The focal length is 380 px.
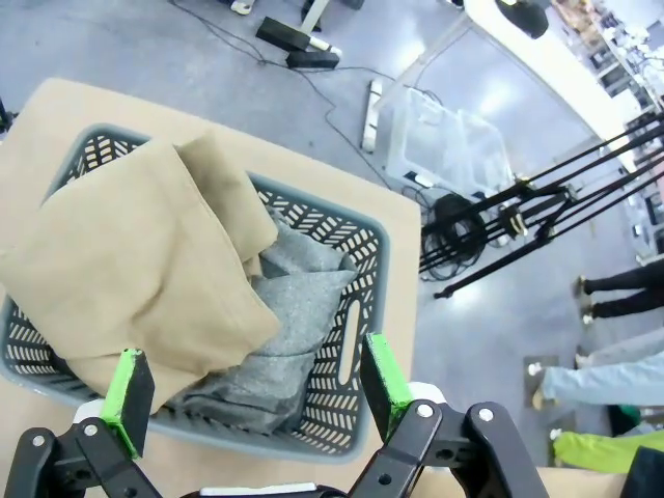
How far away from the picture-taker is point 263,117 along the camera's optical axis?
128.5cm

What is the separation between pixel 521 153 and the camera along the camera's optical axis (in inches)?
81.63

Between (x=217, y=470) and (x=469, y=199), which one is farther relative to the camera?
(x=469, y=199)

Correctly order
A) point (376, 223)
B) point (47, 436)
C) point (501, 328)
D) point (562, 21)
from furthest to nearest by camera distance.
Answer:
point (562, 21)
point (501, 328)
point (376, 223)
point (47, 436)

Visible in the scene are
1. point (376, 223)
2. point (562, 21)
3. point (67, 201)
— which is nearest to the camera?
point (67, 201)

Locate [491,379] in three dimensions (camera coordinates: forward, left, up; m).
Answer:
(1.582, -0.743, -0.565)

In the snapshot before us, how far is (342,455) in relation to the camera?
273mm

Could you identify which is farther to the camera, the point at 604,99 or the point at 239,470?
the point at 604,99

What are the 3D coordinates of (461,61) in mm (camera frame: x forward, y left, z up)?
(2046, -815, 1240)

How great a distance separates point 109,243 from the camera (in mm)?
211

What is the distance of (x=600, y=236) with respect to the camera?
8.336 ft

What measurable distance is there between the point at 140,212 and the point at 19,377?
0.146 meters

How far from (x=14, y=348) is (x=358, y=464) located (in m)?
0.384

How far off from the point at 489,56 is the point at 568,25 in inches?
114.04

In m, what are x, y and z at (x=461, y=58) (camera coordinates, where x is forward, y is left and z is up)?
(2.047, -0.818, 1.265)

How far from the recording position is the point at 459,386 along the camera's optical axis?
1494mm

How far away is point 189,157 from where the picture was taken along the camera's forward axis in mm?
256

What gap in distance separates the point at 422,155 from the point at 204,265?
4.658 feet

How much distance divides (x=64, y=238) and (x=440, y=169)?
149.6 centimetres

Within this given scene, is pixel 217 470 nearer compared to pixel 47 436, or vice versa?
pixel 47 436

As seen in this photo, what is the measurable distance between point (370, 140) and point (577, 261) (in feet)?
5.973

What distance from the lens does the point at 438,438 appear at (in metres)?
0.085

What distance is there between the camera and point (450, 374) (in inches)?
58.89
